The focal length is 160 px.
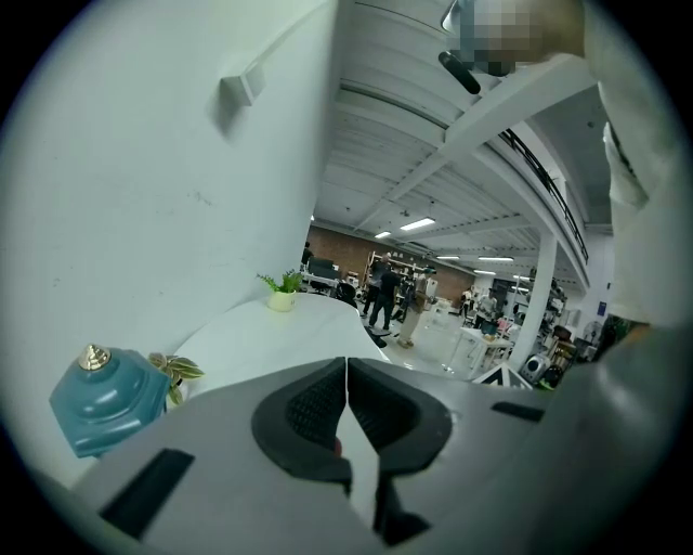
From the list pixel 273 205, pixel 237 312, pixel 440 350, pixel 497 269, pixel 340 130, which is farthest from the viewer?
pixel 497 269

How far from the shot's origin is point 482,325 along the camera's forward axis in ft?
7.048

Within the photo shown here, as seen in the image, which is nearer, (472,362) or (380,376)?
(380,376)

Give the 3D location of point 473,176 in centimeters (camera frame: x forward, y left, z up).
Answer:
(169.9, -177.9, 140.9)

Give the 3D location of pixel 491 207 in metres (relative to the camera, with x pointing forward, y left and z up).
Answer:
(2.197, -2.587, 1.248)

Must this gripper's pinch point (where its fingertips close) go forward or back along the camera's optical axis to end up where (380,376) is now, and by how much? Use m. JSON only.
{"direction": "back", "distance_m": 0.030}

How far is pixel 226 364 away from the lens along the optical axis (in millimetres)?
271

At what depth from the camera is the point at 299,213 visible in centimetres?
128.4

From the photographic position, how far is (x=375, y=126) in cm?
147.2

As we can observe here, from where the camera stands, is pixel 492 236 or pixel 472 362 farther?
pixel 492 236

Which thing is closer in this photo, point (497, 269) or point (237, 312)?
point (237, 312)

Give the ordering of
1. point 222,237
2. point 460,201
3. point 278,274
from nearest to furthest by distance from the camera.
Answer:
1. point 222,237
2. point 278,274
3. point 460,201

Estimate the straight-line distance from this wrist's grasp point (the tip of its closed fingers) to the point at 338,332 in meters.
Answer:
0.502

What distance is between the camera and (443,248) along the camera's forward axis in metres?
4.641

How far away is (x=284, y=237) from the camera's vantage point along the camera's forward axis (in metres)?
1.030

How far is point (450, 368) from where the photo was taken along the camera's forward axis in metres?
2.346

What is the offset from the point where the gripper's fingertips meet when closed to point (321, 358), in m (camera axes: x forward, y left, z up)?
(0.293, 0.070, -0.157)

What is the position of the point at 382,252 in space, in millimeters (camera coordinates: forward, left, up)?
(4912, -1162, 797)

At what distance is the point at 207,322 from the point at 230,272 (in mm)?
170

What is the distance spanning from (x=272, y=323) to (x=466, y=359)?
3831 millimetres

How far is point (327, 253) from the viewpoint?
500.5 centimetres

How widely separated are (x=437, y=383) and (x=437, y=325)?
5.262 meters

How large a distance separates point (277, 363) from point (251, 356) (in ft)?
0.208

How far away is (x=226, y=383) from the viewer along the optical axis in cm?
22.8

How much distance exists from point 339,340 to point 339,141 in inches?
97.54

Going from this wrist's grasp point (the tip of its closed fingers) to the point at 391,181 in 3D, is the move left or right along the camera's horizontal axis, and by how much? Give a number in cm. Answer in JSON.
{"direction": "right", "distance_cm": 81.5}

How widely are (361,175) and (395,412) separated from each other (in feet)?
10.594
